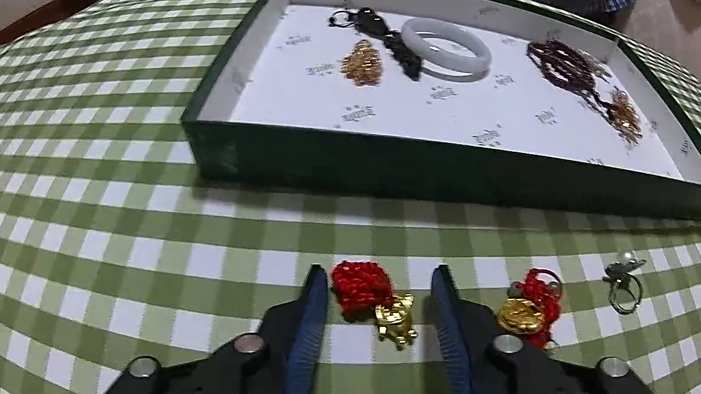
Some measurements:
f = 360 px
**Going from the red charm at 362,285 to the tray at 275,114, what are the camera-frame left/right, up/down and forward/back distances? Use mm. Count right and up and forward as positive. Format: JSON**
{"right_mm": -50, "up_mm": 72, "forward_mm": 63}

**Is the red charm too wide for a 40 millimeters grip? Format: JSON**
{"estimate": false}

